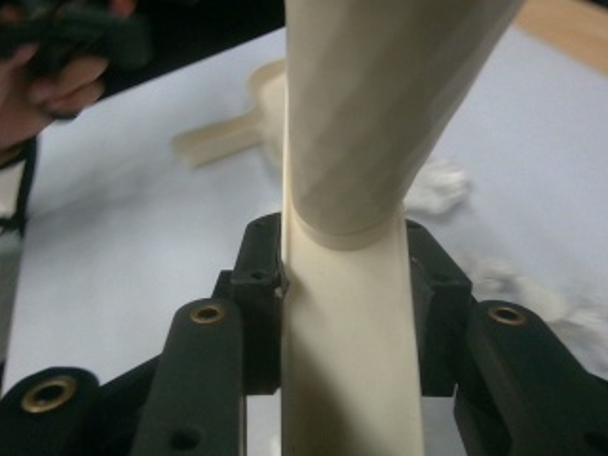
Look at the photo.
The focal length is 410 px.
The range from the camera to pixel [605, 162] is 28 cm.
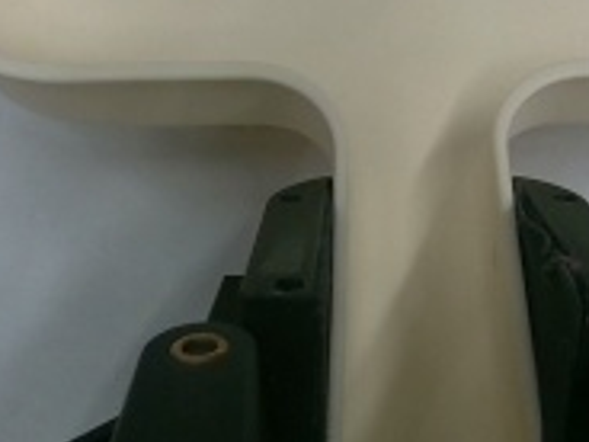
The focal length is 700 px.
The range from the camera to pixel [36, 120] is 16 cm.
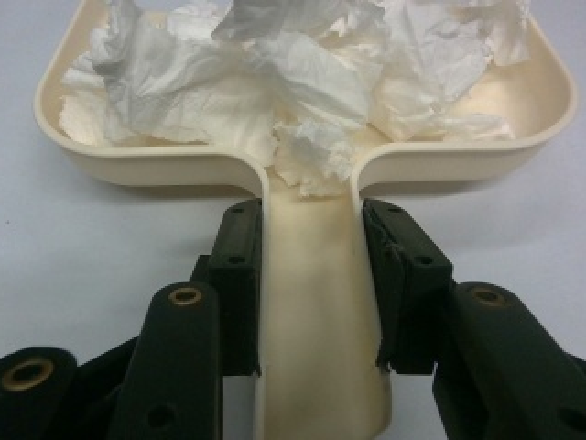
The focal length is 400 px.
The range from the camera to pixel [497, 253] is 13 cm.
